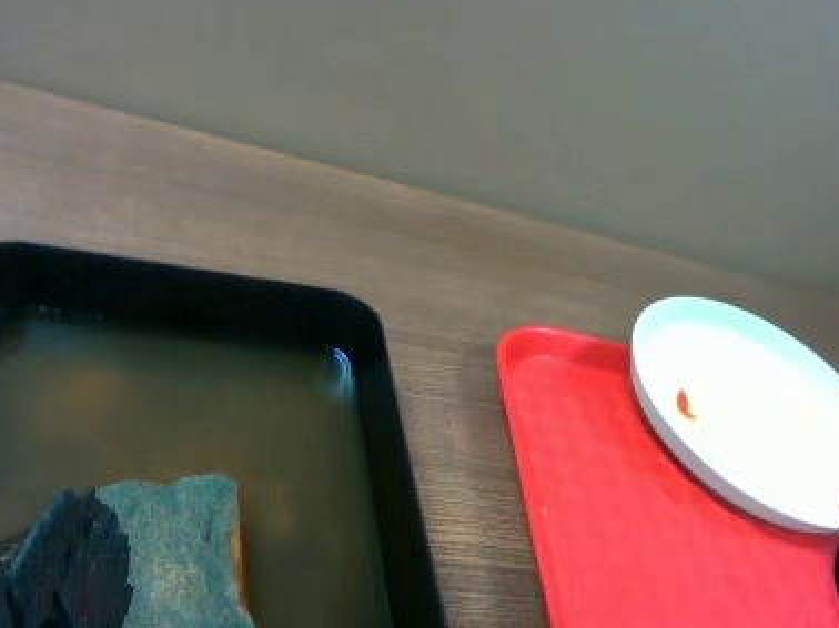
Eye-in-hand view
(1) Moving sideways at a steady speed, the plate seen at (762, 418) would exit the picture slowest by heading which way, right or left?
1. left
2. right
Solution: 1. left
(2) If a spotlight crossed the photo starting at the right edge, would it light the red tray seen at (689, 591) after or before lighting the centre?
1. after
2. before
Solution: 2. before
